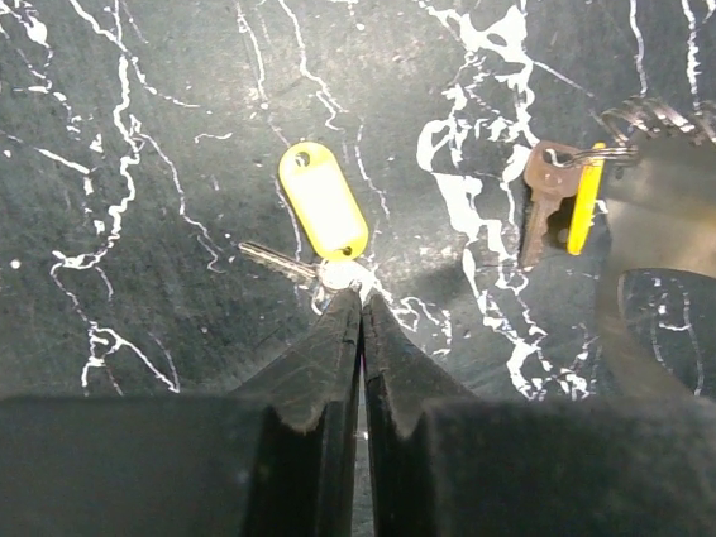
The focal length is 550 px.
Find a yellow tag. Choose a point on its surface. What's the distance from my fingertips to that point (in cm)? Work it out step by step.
Where the fingertips would meet: at (359, 304), depth ≈ 14.9 cm
Yellow tag: at (309, 171), depth ≈ 20.6 cm
Ahead = object depth - fingertip depth = 20.6 - 14.9 = 5.7 cm
Right of the fingertips ≈ -2.0 cm
Down from the fingertips ≈ -4.3 cm
Total distance = sqrt(ahead^2 + right^2 + down^2) = sqrt(5.7^2 + (-2.0)^2 + (-4.3)^2) = 7.4 cm
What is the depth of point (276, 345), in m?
0.22
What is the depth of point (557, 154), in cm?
23.0
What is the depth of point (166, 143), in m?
0.20
